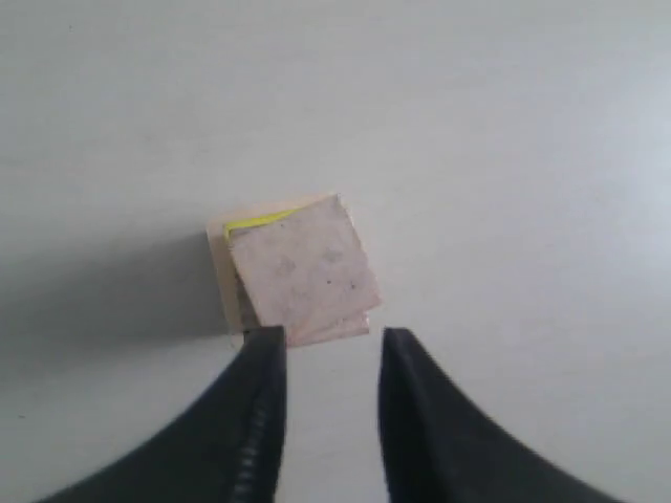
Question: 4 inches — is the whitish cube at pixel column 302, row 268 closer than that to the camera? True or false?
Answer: false

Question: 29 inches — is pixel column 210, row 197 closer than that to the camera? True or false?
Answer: true

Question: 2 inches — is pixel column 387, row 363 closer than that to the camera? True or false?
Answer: false

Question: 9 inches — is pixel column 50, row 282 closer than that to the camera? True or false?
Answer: false

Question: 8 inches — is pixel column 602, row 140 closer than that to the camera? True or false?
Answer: false

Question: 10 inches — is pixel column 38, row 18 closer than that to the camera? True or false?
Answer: false

